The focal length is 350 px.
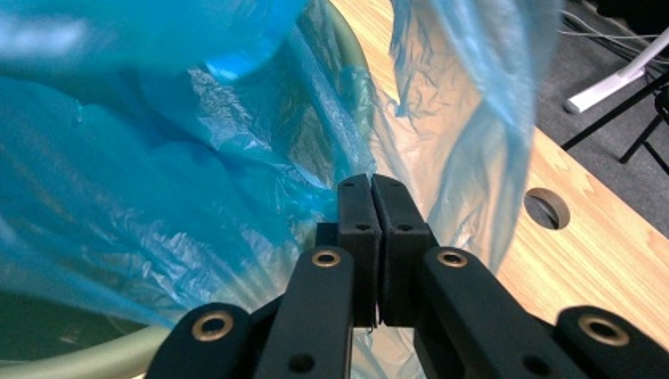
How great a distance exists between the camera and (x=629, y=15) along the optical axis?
1.62 metres

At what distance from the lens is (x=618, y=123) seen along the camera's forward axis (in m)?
1.35

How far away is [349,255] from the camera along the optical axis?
7.4 centimetres

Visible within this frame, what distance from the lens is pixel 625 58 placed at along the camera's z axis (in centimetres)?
155.4

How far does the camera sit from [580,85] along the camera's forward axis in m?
1.44

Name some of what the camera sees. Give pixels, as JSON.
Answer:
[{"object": "blue film", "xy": [158, 196]}]

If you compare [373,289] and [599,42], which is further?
[599,42]

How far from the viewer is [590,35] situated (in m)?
1.59

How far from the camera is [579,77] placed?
1469 mm

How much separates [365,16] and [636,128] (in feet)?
4.67

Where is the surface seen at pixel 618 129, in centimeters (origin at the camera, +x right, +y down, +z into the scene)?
(110.3, -23.2, 133.3)

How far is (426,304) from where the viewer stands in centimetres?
7.4

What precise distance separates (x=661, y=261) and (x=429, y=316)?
0.42 m

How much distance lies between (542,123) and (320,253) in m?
1.48

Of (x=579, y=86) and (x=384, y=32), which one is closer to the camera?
(x=384, y=32)

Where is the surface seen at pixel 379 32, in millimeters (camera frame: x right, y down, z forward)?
(63, -217, 477)

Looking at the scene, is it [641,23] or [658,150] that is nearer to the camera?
[658,150]

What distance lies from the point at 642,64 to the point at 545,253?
1565 millimetres
